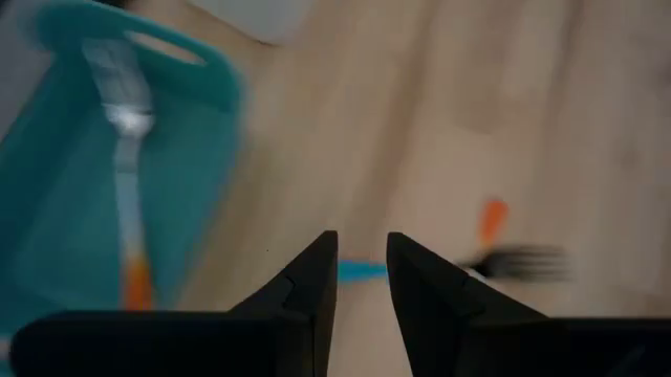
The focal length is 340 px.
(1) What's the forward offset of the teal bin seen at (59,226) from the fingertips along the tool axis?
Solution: Approx. 0.126 m.
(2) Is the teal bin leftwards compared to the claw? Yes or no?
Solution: Yes.
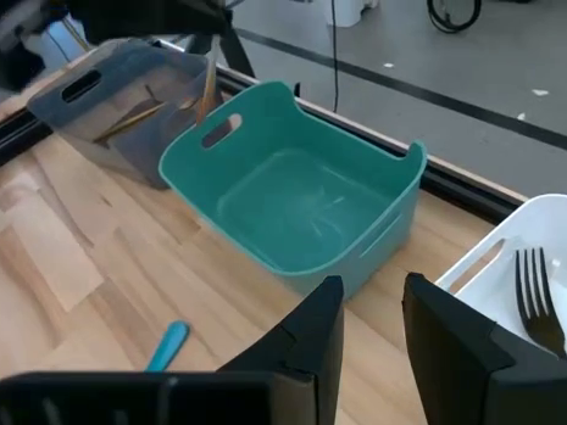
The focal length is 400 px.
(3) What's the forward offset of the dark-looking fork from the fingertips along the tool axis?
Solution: Approx. 0.132 m.
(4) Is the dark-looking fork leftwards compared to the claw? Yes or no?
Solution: No.
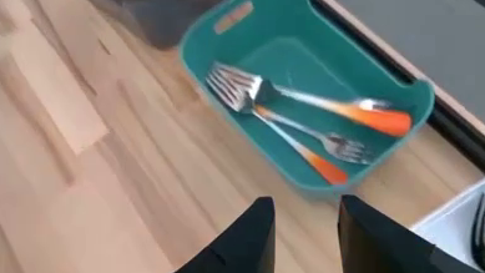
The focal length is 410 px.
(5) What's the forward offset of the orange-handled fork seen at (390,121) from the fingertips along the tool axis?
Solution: Approx. 0.241 m.
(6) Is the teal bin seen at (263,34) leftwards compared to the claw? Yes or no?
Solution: Yes.
